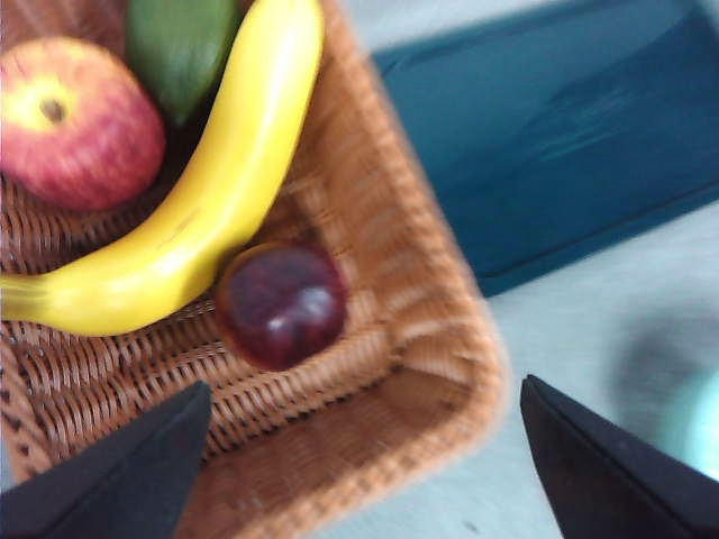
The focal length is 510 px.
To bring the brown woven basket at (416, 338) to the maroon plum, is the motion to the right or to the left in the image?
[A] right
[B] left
[B]
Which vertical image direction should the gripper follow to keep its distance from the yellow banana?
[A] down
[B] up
[A]
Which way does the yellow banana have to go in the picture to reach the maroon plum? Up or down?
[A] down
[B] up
[A]
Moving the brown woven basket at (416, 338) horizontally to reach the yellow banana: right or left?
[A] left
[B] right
[A]
